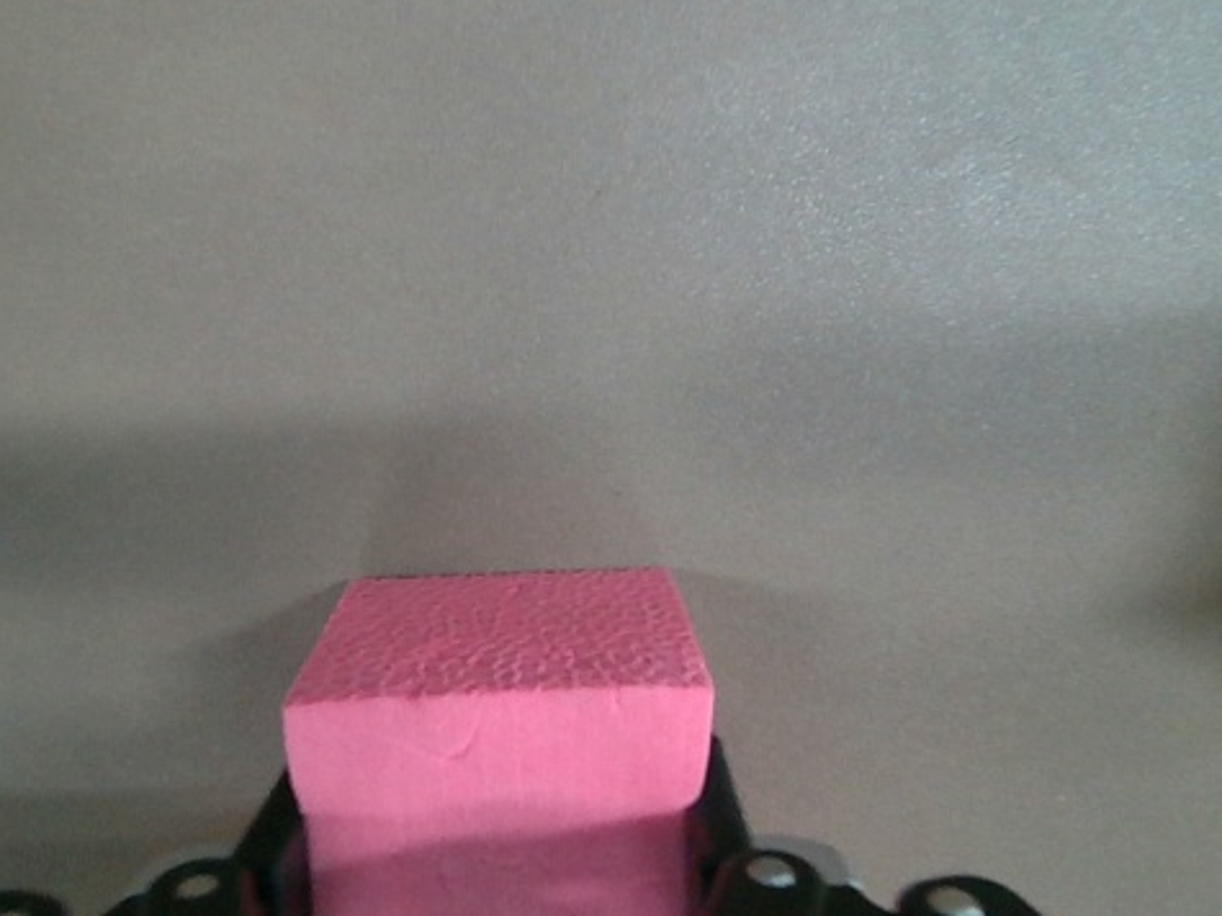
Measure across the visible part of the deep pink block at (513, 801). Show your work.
Actual span ≈ 5.2 cm
Edge pixels: (302, 801), (690, 801)
Apparent span = 690 - 302 = 388 px
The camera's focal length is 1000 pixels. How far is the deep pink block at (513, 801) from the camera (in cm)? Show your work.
Distance from the camera = focal length · actual span / apparent span = 1000 · 5.2 / 388 = 13.4 cm
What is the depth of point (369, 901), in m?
0.131
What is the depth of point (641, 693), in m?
0.127
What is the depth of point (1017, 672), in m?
0.190
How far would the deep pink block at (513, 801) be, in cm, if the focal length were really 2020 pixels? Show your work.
Distance from the camera = focal length · actual span / apparent span = 2020 · 5.2 / 388 = 27.1 cm
